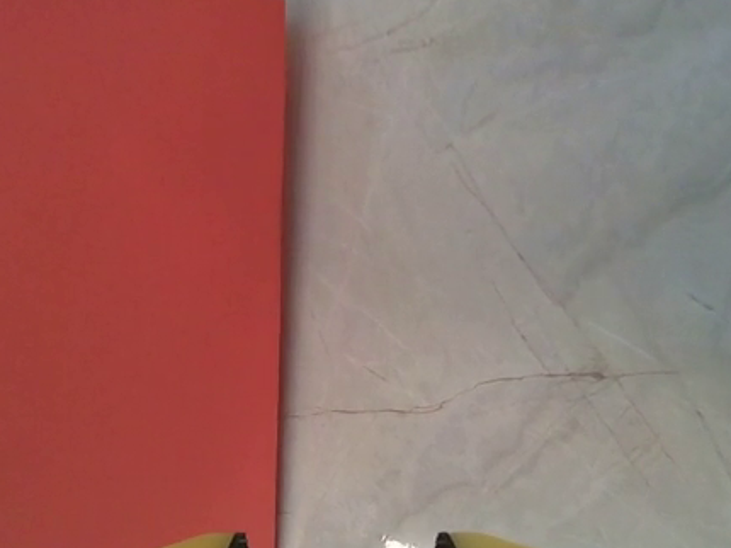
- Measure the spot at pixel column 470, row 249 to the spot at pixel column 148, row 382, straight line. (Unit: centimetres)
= 8
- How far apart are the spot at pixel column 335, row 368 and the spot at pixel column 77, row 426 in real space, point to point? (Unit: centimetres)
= 6
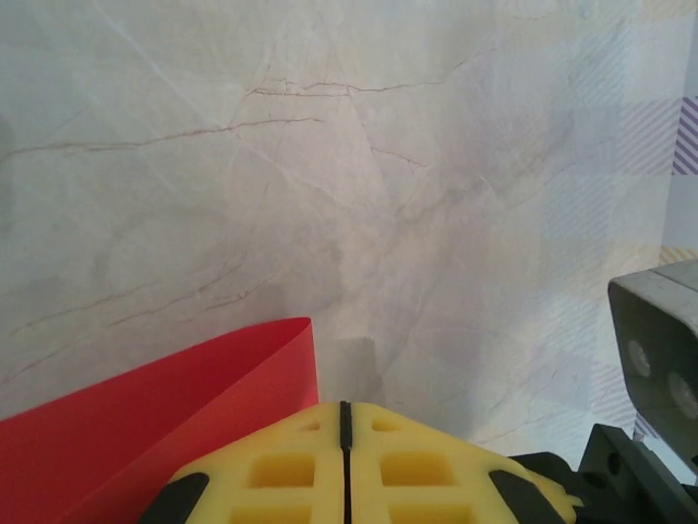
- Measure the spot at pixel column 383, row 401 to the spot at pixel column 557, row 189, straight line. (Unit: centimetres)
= 16
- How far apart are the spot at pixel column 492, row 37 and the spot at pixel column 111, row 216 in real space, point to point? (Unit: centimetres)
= 15
